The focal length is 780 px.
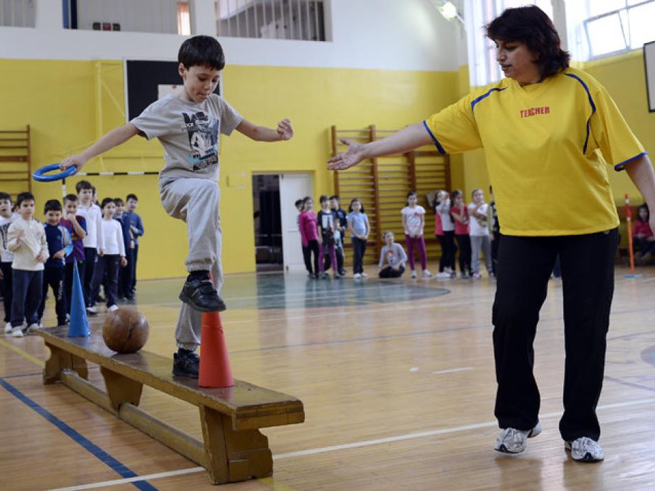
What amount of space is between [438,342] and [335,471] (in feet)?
10.9

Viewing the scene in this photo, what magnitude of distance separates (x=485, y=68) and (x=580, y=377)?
1599 cm

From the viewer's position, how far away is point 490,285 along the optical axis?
1135 centimetres

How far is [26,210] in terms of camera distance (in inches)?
285

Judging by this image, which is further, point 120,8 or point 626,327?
point 120,8

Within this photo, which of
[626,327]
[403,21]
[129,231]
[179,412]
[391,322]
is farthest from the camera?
[403,21]

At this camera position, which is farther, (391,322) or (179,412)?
(391,322)

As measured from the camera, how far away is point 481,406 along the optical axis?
385 cm

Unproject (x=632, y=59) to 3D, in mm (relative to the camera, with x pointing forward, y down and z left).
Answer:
(14475, -3424, -5607)

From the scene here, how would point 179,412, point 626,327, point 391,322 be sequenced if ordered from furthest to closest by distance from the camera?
point 391,322 → point 626,327 → point 179,412

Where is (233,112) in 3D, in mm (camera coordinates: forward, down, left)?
(3623, -617, 434)

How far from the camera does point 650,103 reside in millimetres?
14023

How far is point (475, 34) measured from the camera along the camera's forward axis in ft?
60.0

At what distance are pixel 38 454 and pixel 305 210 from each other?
11.1m

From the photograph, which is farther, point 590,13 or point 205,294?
point 590,13

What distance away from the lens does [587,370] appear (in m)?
2.88

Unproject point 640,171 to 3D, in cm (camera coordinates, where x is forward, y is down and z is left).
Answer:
(277, -26, -110)

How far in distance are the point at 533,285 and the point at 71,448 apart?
2.07 meters

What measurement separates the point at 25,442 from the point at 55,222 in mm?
4438

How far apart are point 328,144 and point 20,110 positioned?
21.7 ft

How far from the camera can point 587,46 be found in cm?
1553

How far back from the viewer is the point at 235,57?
1706cm

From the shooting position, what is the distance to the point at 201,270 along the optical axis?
316cm
